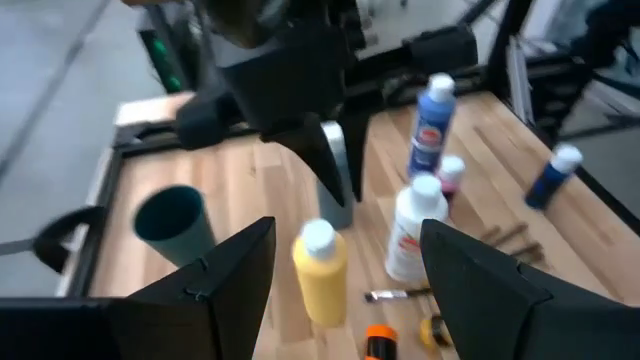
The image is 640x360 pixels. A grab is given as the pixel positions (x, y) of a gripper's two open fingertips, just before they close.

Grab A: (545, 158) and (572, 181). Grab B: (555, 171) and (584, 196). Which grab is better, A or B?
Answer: A

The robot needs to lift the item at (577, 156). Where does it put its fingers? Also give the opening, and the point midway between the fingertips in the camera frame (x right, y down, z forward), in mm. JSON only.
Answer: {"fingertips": [[539, 160], [580, 179]], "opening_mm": 51, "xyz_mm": [312, -17, 422]}

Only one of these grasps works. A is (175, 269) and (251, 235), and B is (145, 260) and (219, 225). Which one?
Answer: B

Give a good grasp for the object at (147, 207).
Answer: [[142, 248], [211, 205]]

